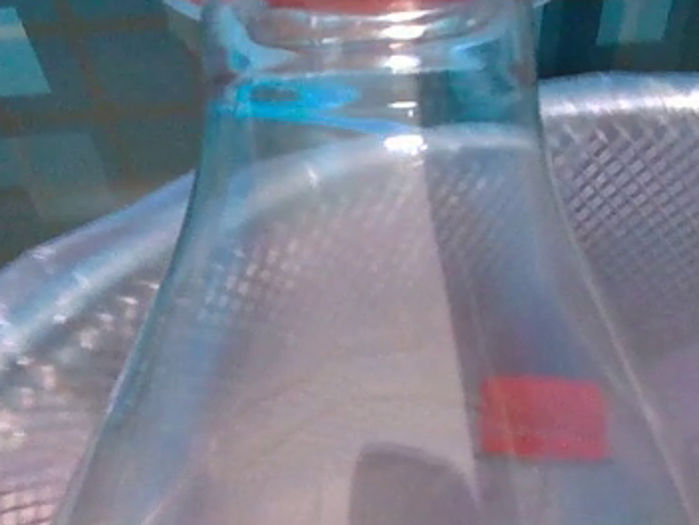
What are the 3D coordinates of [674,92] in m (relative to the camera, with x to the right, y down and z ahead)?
(0.055, -0.029, 0.130)

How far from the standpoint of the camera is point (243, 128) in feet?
0.267

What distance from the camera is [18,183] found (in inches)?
12.23

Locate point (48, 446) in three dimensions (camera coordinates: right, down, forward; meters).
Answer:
(-0.043, 0.026, 0.112)

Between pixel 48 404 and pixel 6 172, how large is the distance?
21.9cm

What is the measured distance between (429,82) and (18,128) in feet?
0.815

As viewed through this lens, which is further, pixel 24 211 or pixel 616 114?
pixel 24 211

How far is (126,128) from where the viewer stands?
29.2cm

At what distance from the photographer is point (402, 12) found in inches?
3.10

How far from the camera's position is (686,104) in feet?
0.424

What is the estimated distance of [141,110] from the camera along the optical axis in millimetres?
286

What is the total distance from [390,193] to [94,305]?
57 mm

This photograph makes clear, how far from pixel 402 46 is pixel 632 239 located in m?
0.082

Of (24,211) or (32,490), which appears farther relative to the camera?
(24,211)

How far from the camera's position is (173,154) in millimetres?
301

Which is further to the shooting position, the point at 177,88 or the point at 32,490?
the point at 177,88

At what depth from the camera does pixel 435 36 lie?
80 mm

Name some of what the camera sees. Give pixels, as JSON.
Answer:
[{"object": "clear plastic bottle", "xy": [380, 398]}]
